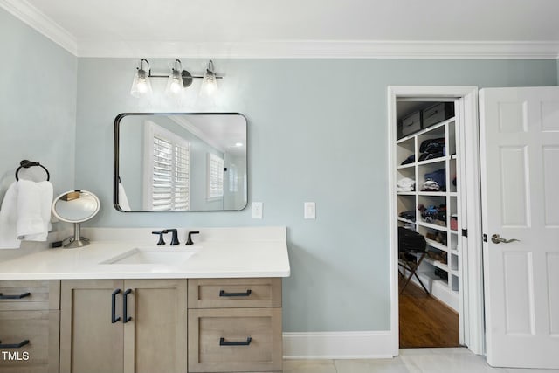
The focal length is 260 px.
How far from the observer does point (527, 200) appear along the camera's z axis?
1.82 metres

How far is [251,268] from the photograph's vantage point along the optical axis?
1336mm

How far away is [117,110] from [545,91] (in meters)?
3.11

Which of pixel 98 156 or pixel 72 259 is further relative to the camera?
pixel 98 156

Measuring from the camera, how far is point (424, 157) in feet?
10.3

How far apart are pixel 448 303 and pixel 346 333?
1547mm

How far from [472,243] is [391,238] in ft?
1.97

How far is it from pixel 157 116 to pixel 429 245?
3.24m

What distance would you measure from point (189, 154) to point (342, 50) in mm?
1397

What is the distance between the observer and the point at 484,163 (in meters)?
1.86

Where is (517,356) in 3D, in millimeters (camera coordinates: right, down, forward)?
(1631, 1167, 1796)

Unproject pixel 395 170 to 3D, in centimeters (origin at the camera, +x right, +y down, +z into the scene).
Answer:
(86, -12, 195)

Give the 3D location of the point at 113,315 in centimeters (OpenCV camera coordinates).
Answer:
(-81, 63, 128)

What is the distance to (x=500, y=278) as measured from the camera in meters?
1.82

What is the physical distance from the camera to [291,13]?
1.65 metres

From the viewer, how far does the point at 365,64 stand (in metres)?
2.01

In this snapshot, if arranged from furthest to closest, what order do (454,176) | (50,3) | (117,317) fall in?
(454,176), (50,3), (117,317)

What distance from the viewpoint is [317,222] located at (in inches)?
77.8

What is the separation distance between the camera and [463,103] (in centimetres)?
203

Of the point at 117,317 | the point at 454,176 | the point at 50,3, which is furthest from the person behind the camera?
the point at 454,176

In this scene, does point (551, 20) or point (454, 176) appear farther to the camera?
point (454, 176)

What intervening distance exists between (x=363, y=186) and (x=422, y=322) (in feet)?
4.95

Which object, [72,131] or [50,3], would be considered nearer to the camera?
[50,3]
